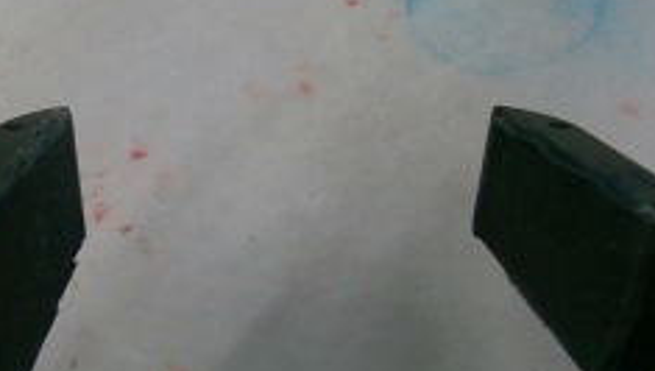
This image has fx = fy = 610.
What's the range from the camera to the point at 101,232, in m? 0.141
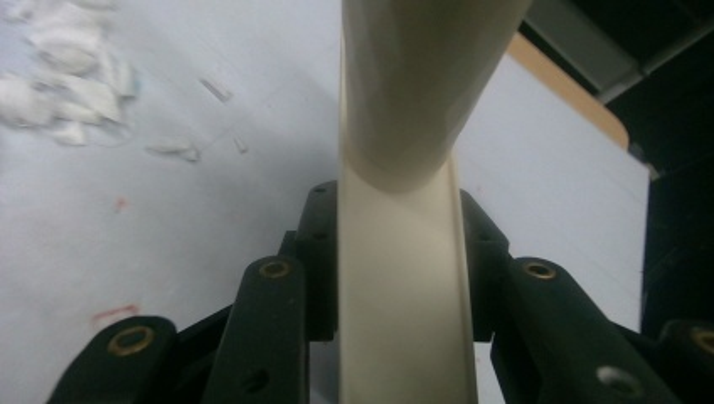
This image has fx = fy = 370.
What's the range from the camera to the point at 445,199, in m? 0.088
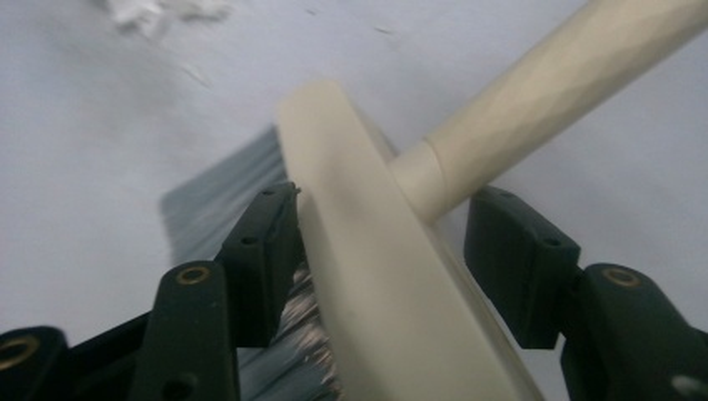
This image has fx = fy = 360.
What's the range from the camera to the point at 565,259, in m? 0.072
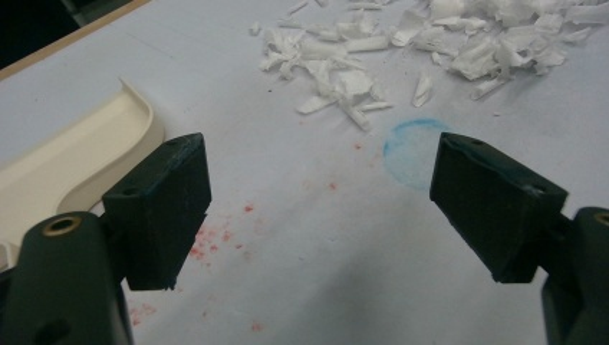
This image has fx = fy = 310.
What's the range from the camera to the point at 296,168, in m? 0.175
